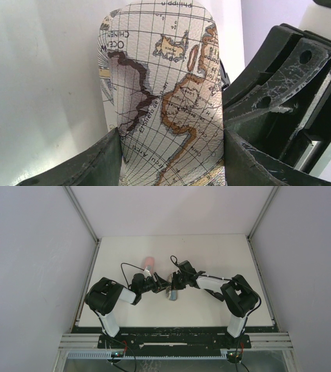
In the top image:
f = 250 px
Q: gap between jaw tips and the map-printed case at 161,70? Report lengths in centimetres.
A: 4.4
